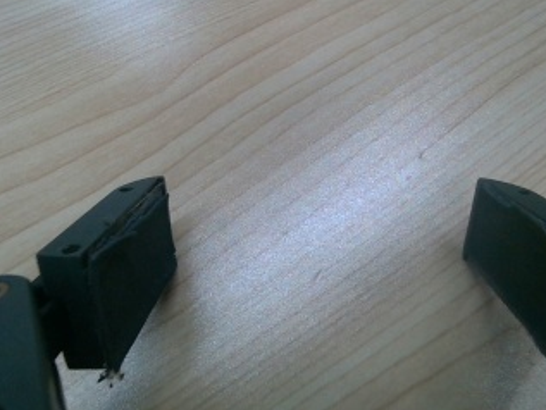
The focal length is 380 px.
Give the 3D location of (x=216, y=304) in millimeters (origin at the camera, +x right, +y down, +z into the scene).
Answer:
(-15, 26, 98)

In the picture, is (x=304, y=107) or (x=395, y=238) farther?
(x=304, y=107)

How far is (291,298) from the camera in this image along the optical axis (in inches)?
3.85

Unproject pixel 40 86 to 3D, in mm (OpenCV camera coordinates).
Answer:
(-78, -40, 131)

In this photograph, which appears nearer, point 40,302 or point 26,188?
point 40,302

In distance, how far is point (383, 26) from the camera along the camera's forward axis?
13.8 centimetres

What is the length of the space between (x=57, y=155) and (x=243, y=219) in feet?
0.20

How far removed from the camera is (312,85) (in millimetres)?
127

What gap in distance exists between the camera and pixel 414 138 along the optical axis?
0.12 m

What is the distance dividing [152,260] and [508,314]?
0.09 metres

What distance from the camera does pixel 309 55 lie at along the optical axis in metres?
0.13

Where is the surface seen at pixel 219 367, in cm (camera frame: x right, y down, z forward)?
(-1.3, 4.0, 9.2)

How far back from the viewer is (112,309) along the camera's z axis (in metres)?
0.07

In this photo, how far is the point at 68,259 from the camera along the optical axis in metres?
0.06

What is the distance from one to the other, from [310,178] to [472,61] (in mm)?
77

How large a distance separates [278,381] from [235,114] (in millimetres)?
81

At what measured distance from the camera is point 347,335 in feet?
0.31

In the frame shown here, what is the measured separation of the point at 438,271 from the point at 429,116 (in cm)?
5.3

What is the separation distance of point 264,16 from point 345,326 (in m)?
0.12

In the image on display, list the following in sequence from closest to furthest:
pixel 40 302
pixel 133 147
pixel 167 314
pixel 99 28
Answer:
pixel 40 302, pixel 167 314, pixel 133 147, pixel 99 28

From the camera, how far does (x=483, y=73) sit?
12.7cm

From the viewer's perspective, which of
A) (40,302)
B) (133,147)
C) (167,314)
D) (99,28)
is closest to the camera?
(40,302)
